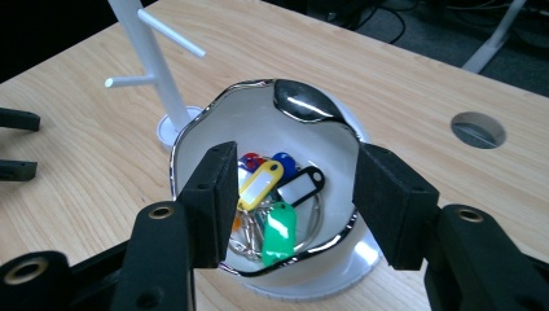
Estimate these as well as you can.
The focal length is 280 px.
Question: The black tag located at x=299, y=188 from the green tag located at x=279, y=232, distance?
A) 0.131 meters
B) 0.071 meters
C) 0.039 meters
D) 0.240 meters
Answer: C) 0.039 meters

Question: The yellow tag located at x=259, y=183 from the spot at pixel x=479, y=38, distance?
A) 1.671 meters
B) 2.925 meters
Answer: A) 1.671 meters

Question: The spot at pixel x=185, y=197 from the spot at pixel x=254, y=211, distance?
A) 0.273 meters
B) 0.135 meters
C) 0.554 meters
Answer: B) 0.135 meters

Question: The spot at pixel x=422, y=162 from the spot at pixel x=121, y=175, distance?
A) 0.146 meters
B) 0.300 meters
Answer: B) 0.300 meters

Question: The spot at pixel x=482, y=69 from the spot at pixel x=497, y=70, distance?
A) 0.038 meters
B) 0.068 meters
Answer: B) 0.068 meters

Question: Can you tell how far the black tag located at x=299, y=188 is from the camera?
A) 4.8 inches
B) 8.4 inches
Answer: B) 8.4 inches

